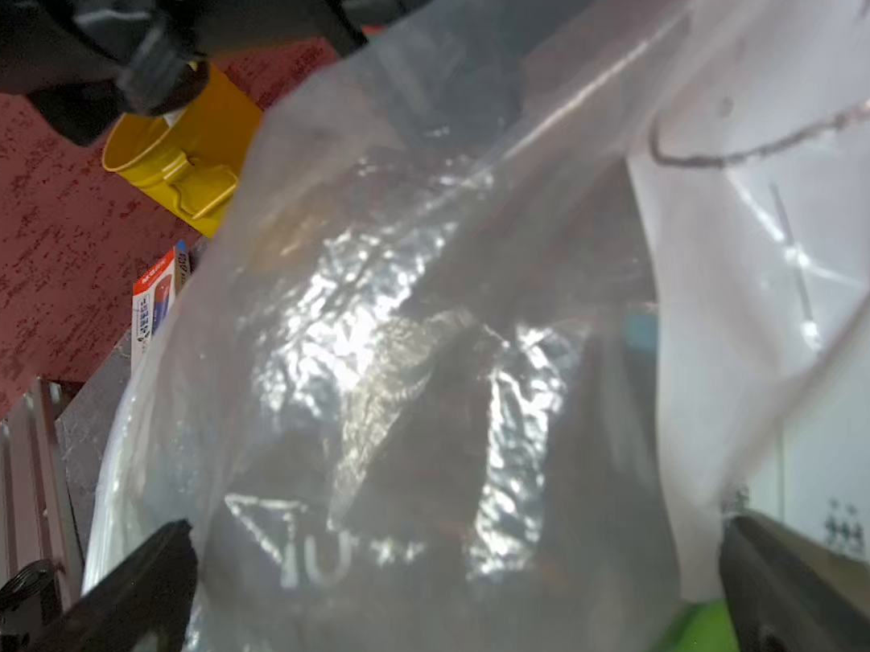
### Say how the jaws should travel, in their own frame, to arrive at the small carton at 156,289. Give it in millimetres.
247 mm left, 137 mm down and 315 mm forward

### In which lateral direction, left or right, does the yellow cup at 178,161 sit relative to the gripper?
left

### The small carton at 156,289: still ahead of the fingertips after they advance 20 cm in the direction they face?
yes

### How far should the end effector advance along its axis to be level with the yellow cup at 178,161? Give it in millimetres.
246 mm

